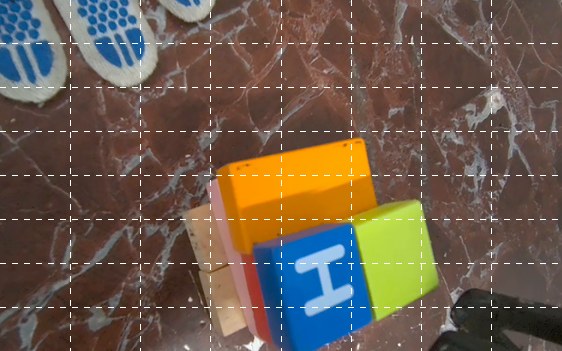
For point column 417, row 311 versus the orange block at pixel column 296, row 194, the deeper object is point column 417, row 311.
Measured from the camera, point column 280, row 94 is 16.6 cm away.
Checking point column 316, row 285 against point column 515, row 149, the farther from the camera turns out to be point column 515, row 149.
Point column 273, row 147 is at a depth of 16.0 cm.
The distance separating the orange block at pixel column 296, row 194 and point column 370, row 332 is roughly 10.7 cm.
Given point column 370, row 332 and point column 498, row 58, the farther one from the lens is point column 498, row 58.
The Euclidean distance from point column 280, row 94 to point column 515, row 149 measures 20.4 cm.
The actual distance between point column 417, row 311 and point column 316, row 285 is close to 13.4 cm.
